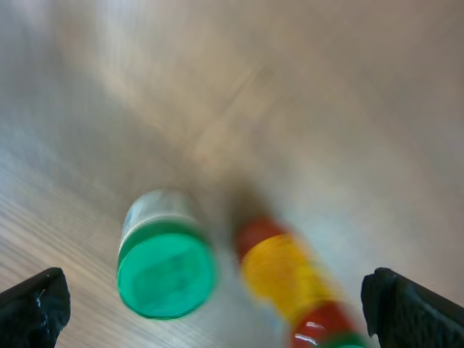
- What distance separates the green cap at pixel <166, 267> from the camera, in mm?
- 209 millimeters.
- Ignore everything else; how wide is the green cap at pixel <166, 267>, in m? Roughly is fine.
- 0.06 meters.
